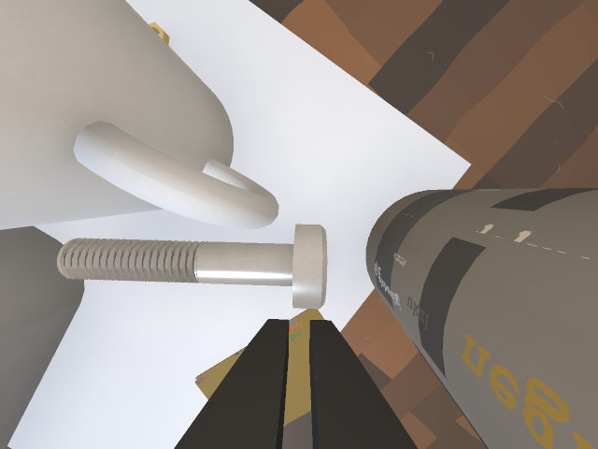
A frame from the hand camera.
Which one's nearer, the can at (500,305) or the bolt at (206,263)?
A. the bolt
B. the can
B
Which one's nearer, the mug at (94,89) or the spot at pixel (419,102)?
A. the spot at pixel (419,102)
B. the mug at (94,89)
B
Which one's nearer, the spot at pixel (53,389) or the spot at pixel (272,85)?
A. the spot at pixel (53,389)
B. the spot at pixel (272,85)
B
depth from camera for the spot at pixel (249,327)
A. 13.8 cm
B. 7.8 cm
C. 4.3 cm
A
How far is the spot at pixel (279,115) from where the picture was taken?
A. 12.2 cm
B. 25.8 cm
A
